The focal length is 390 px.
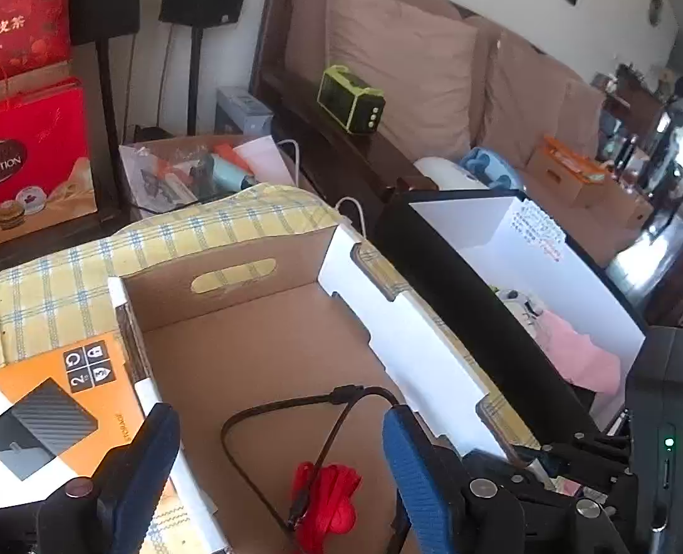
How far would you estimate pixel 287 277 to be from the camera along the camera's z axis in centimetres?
31.5

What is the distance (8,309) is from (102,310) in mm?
88

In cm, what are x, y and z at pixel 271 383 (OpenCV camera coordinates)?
(-4.8, 7.4, 25.8)

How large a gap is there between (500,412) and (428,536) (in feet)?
0.859

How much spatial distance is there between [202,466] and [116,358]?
8.4 cm

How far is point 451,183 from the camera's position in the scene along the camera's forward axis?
0.818 m

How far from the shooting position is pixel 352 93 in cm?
62.0

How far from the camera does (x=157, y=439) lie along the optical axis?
0.281ft

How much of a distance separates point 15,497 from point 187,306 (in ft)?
0.587

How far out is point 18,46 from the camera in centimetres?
36.2

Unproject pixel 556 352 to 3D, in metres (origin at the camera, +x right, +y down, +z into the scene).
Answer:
(0.283, 0.089, 0.441)

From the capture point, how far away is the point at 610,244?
1291 mm

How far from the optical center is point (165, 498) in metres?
0.182

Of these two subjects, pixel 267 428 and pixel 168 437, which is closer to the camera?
pixel 168 437

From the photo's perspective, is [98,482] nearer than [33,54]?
Yes

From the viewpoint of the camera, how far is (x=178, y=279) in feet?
0.806

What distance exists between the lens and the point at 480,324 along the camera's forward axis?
1.201ft

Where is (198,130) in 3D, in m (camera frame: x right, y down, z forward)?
(-0.412, -0.452, 1.055)

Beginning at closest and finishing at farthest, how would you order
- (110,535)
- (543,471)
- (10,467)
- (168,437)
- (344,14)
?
(110,535) < (168,437) < (10,467) < (543,471) < (344,14)

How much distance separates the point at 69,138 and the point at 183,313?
17.21 inches

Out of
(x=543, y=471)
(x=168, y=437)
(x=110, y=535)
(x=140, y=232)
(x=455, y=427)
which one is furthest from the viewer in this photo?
(x=140, y=232)

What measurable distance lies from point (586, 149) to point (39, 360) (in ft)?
7.219

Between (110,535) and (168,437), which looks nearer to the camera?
(110,535)
